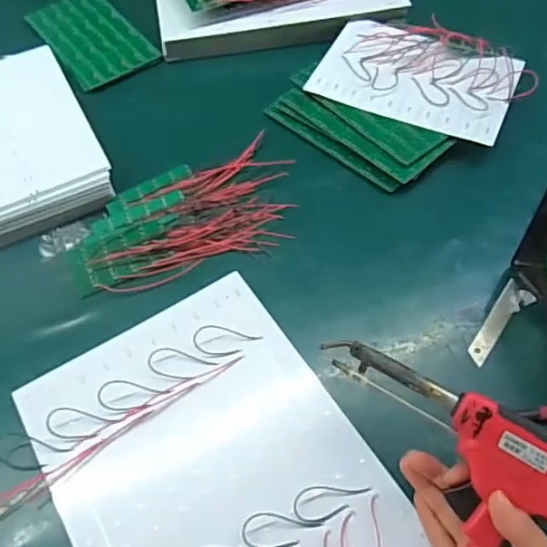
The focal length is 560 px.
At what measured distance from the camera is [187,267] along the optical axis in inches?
22.46

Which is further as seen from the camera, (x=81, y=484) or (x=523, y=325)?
(x=523, y=325)

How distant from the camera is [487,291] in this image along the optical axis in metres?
0.54

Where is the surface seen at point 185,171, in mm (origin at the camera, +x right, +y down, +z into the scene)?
(-98, -114, 635)

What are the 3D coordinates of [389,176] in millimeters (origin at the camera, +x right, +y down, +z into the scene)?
(128, -106, 611)

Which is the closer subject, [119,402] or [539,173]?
[119,402]

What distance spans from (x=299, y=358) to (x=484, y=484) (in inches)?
7.68

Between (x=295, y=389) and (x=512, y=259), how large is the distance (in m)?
0.25

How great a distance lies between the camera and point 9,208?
22.77 inches

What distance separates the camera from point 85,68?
71.9cm

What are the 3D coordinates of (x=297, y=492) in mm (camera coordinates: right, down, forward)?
(20, 172, 442)

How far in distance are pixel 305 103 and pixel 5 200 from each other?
0.35 metres

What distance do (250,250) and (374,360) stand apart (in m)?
0.21

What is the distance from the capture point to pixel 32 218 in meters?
0.59

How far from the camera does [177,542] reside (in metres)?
0.43

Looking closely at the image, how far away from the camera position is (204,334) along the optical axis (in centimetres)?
51.8

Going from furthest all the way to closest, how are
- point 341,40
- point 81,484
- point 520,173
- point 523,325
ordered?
point 341,40, point 520,173, point 523,325, point 81,484

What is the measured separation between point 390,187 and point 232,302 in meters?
0.22

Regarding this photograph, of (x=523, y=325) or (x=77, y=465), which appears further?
(x=523, y=325)

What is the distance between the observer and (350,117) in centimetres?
65.2

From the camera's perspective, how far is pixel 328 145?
64.4 cm

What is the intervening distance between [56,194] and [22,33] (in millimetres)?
328

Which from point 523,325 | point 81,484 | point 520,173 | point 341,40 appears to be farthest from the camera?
point 341,40
